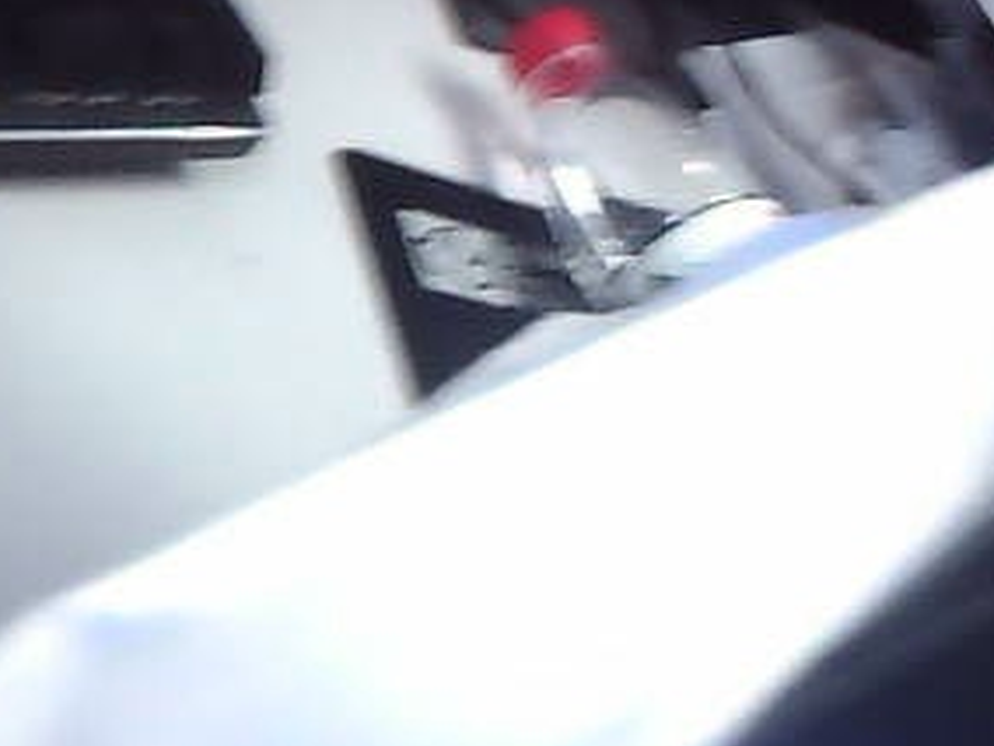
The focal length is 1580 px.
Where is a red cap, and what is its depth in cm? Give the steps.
Location: (558, 54)
Edge pixels: (509, 52), (610, 52)
Span in pixels = 610 - 509 = 101 px
Physical span: about 3.3 cm
Distance from the camera = focal length * physical span / span in pixels = 1580 * 3.3 / 101 = 51.6 cm
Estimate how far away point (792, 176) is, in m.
0.620
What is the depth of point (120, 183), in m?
0.413
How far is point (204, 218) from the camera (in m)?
0.424
